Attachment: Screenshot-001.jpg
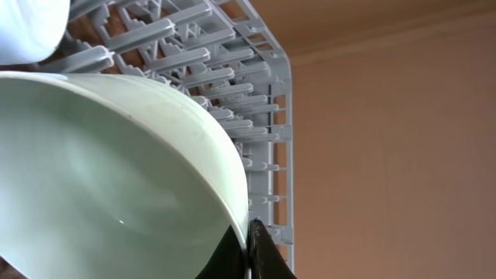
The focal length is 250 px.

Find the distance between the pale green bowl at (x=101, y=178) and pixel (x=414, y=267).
about 618 mm
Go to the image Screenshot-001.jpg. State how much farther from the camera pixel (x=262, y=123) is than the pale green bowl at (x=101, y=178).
about 363 mm
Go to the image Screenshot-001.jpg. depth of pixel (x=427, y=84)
about 557 mm
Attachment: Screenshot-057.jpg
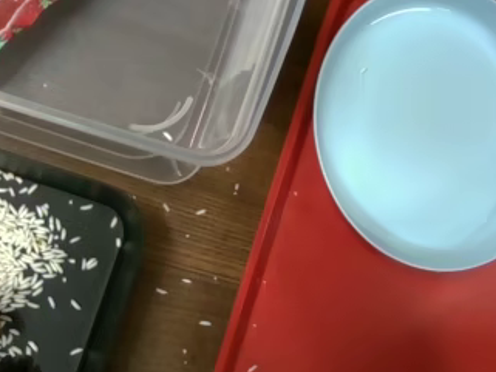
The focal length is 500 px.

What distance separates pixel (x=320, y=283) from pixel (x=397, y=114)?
about 119 mm
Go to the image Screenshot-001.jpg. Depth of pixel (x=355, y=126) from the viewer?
about 605 mm
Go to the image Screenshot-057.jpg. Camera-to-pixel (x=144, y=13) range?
about 291 mm
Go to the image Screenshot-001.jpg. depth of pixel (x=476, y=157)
about 499 mm
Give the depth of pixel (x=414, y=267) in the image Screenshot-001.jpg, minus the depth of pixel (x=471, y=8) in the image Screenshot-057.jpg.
191 mm
